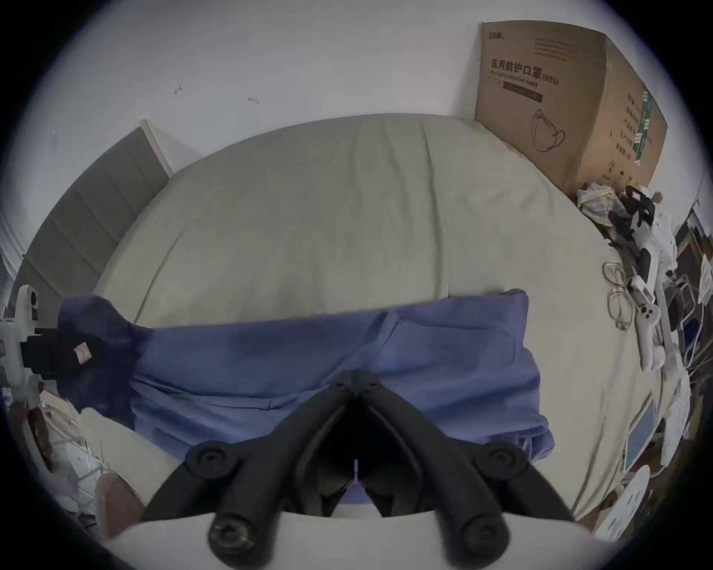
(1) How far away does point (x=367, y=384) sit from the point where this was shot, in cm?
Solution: 8.7 cm
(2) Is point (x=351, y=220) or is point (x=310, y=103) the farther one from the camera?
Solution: point (x=310, y=103)
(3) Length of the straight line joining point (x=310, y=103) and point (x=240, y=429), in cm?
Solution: 97.5 cm
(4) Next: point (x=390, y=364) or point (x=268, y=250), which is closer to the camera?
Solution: point (x=390, y=364)
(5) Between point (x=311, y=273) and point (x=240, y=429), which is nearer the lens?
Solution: point (x=240, y=429)
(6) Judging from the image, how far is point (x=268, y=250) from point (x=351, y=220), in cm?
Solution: 12.2 cm
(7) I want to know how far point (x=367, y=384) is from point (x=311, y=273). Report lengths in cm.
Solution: 17.5 cm
